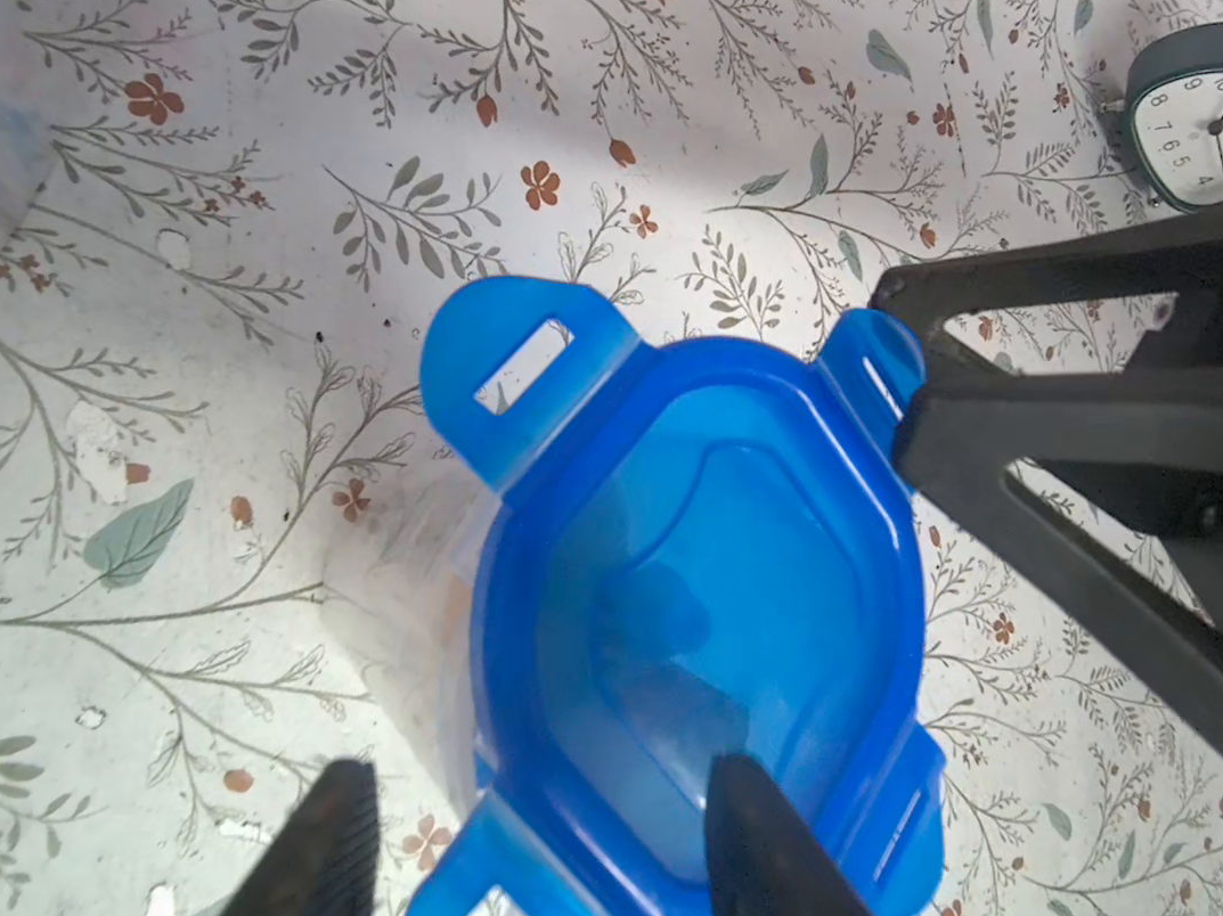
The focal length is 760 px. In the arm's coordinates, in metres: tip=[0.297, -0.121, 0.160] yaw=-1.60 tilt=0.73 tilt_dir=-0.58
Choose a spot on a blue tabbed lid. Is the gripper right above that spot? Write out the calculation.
Blue tabbed lid: at (693, 612)
Where the gripper would land: (555, 790)
Error right in the image ≈ 0.027 m
Error up in the image ≈ 0.018 m
Image right, in the arm's axes = (cos(yaw), sin(yaw)) = (cos(-1.60), sin(-1.60)) = (-0.029, -1.000)
Image up, in the arm's axes = (-sin(yaw), cos(yaw)) = (1.000, -0.029)
Move = error right × image right + error up × image up = 0.027 × (-0.029, -1.000) + 0.018 × (1.000, -0.029) = (0.017, -0.028) m
Goal = tip + move = (0.297, -0.121) + (0.017, -0.028) = (0.314, -0.149) m
Length of the move = √(0.017² + (-0.028)²) = 0.033 m
Lined up (within 0.02 m)? 0.033 ≥ 0.02, so no
